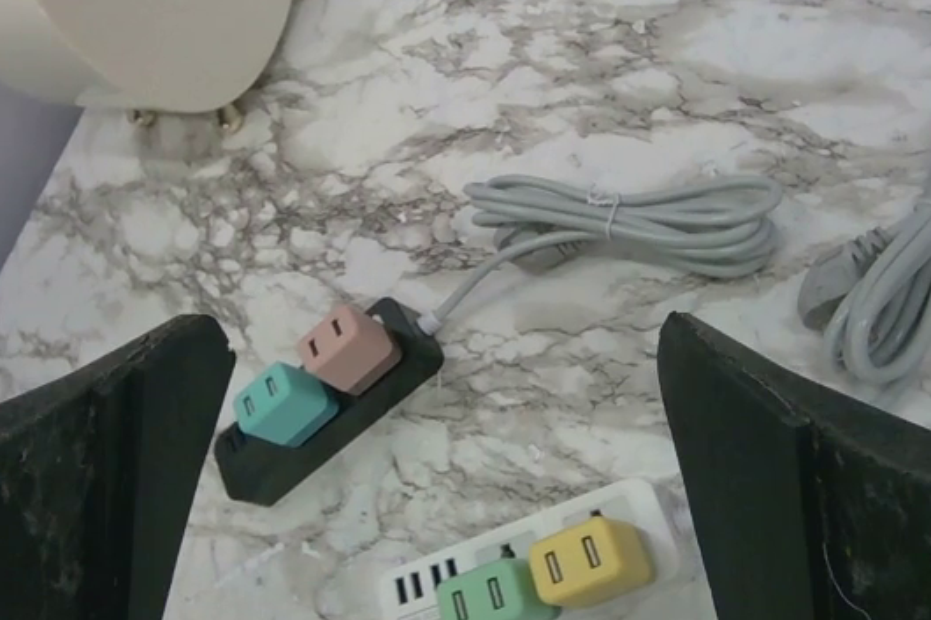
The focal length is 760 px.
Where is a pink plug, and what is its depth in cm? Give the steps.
Position in the image: (346, 348)
Edge pixels: (319, 378), (378, 323)
Apparent size = sqrt((378 - 319)^2 + (378 - 323)^2) = 81 px
Actual size: about 4.5 cm
Distance = focal length * actual size / apparent size = 760 * 4.5 / 81 = 42.2 cm
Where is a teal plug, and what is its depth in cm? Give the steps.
Position in the image: (285, 404)
Edge pixels: (251, 435), (316, 378)
Apparent size = sqrt((316 - 251)^2 + (435 - 378)^2) = 86 px
Actual size: about 4.7 cm
Distance = focal length * actual size / apparent size = 760 * 4.7 / 86 = 41.5 cm
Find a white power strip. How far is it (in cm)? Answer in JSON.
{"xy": [636, 494], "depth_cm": 35.8}
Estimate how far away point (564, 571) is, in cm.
31.5
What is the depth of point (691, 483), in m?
0.130
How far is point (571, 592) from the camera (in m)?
0.310
